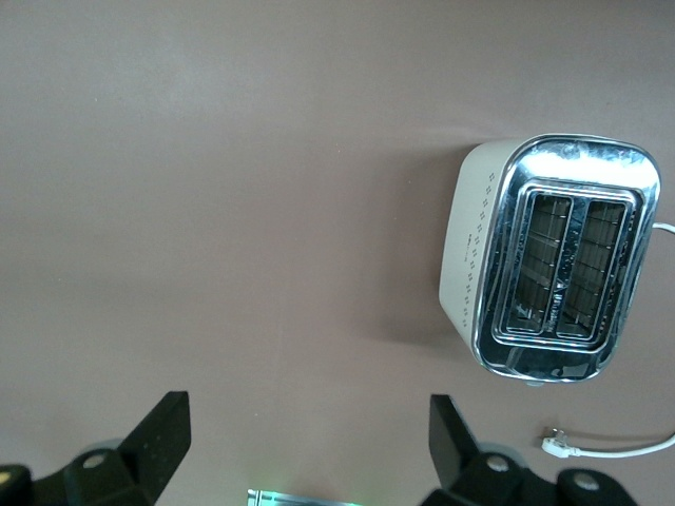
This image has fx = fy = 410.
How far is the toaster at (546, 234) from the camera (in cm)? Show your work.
Physical size ≈ 24.5 cm
Edge pixels: (513, 376), (571, 134)
Size in pixels = √((571 − 513)² + (376 − 134)²) = 249 px
Depth = focal length × physical size ÷ size in pixels = 410 × 24.5 ÷ 249 = 40.3 cm
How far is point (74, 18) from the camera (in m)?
0.516
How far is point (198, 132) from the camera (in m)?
0.543
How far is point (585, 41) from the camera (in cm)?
51.6
